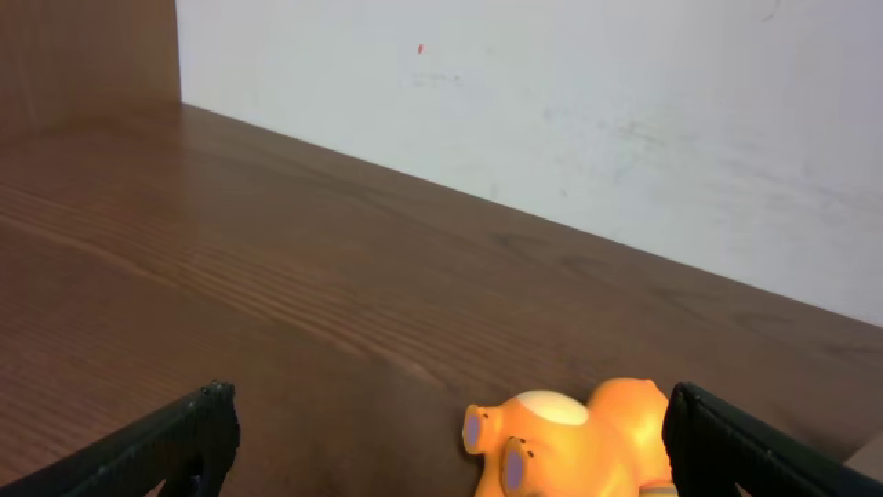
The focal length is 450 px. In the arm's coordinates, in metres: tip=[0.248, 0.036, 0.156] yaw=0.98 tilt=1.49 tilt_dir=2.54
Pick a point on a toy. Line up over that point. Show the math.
Toy: pixel (569, 449)
Spot straight below the gripper: below the image
Error right in the image ≈ 0.086 m
Error up in the image ≈ 0.072 m
Image right, in the arm's axes = (cos(yaw), sin(yaw)) = (cos(0.98), sin(0.98)) = (0.557, 0.830)
Image up, in the arm's axes = (-sin(yaw), cos(yaw)) = (-0.830, 0.557)
Move = error right * image right + error up * image up = 0.086 * (0.557, 0.830) + 0.072 * (-0.830, 0.557) = (-0.012, 0.111) m
New position = tip + move = (0.248, 0.036) + (-0.012, 0.111) = (0.236, 0.147) m
Distance to move = sqrt((-0.012)^2 + 0.111^2) = 0.112 m
Lined up before the move (within 0.02 m)? 0.112 >= 0.02, so no
